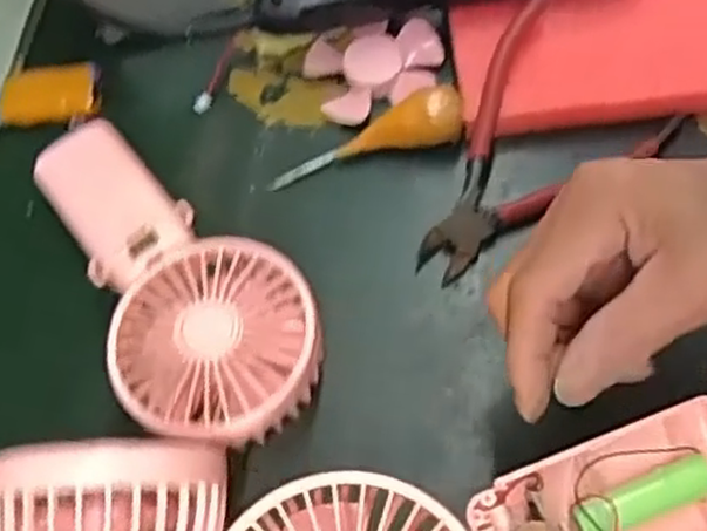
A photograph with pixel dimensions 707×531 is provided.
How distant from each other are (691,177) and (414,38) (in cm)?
21.7

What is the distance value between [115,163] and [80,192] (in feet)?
0.071

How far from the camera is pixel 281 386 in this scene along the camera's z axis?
0.359 metres

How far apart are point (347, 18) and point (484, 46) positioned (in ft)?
0.251

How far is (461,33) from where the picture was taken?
1.539ft

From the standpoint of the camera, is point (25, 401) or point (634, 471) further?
point (25, 401)

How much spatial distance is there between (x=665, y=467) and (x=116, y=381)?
220 millimetres

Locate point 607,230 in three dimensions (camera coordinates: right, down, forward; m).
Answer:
(0.085, -0.012, 0.286)

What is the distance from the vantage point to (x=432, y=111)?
1.403ft

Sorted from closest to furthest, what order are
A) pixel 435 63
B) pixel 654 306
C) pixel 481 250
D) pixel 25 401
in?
pixel 654 306 → pixel 481 250 → pixel 435 63 → pixel 25 401

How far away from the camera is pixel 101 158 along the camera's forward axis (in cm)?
42.5

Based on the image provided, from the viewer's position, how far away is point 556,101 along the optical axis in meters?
0.429

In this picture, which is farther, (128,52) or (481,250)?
(128,52)

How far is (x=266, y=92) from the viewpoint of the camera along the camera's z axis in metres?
0.472

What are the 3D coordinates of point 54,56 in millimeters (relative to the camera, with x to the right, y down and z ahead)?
(-165, -116, 489)

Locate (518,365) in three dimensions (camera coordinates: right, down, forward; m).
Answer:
(0.057, 0.034, 0.296)

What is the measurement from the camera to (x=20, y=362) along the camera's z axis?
58.1cm

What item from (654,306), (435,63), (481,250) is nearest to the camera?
(654,306)

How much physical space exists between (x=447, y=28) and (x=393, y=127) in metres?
0.074

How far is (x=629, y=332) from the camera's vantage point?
0.944 ft

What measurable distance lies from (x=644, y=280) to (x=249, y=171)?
232mm

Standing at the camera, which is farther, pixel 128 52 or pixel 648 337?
pixel 128 52

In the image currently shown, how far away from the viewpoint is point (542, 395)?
0.970 feet
